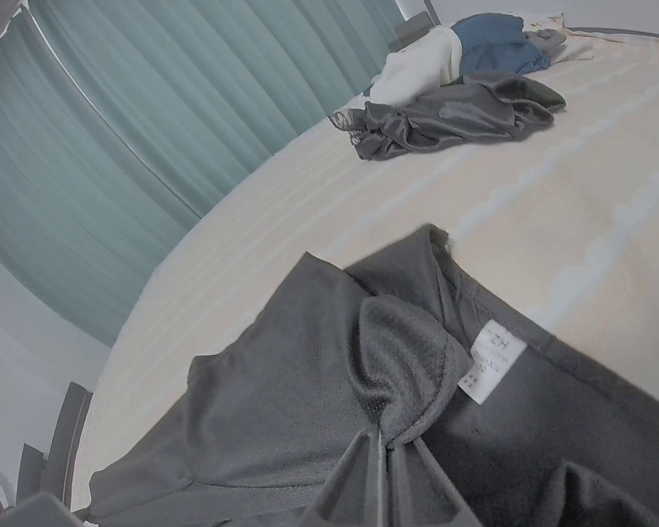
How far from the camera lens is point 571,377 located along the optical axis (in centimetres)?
5.5

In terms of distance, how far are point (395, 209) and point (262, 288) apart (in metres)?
0.144

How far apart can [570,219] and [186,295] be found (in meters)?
0.518

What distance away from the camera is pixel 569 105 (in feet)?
0.524

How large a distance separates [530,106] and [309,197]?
10.97 inches

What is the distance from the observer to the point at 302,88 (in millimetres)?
1303

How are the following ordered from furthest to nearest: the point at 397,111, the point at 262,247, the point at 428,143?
1. the point at 262,247
2. the point at 397,111
3. the point at 428,143

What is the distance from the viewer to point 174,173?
1.395 metres

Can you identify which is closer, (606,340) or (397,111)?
(606,340)

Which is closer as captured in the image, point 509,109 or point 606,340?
point 606,340

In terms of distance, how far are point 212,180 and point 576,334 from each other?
171.5cm

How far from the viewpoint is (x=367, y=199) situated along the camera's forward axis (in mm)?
239

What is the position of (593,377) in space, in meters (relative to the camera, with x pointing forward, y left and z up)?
(0.048, -0.089, -0.037)

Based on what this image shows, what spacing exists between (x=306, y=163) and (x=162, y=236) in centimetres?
149.1

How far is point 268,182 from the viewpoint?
0.651 m

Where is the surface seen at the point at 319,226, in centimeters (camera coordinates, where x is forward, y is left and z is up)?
(25.9, 1.1, 3.8)

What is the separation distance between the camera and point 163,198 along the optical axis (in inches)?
56.85

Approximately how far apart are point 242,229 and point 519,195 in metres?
0.438

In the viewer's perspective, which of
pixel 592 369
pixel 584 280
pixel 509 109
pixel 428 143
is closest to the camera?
pixel 592 369

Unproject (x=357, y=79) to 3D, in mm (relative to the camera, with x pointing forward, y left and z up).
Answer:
(1333, -123, 1111)

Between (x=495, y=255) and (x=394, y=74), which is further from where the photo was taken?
(x=394, y=74)

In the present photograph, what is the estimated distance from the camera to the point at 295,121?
1.395 metres

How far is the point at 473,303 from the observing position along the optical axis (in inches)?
4.02
